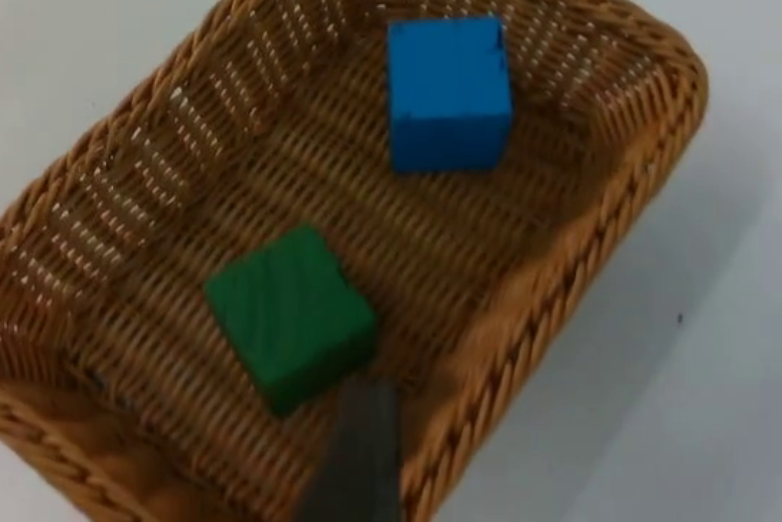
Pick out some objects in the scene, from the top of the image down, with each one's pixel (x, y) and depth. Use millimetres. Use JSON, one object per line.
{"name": "blue cube", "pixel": [449, 81], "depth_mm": 364}
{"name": "green wooden block", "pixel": [287, 309], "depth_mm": 323}

